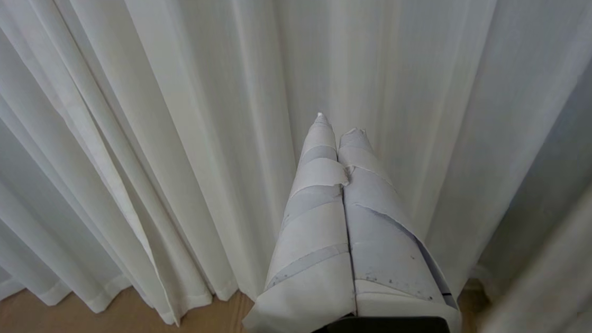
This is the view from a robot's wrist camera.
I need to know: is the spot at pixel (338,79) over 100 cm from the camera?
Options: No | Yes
No
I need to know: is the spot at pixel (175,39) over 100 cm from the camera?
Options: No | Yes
No
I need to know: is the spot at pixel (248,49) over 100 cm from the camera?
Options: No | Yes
No
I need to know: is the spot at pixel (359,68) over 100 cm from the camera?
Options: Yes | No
No
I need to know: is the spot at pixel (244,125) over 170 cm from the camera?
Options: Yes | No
No
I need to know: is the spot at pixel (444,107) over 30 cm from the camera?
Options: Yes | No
Yes
